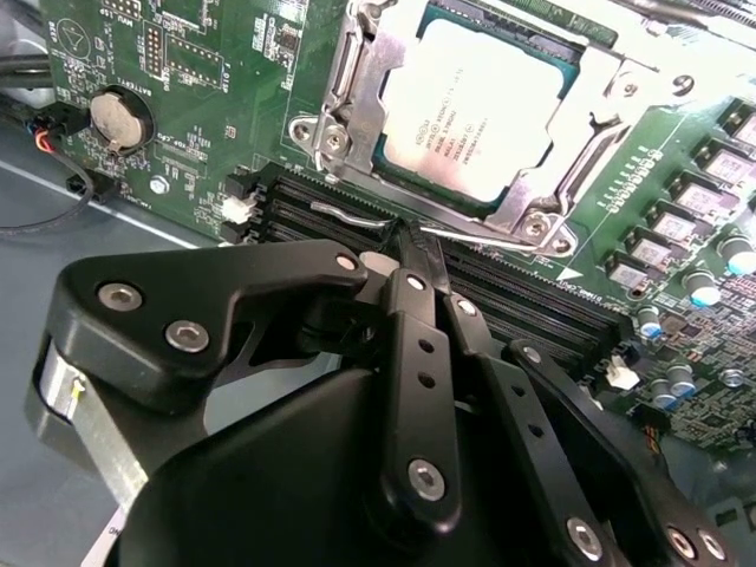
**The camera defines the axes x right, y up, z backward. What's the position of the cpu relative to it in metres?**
(0.027, 0.047, -0.131)

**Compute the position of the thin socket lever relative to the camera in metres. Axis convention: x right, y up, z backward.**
(0.031, 0.015, -0.162)

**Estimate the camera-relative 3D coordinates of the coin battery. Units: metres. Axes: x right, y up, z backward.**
(-0.094, 0.058, -0.166)

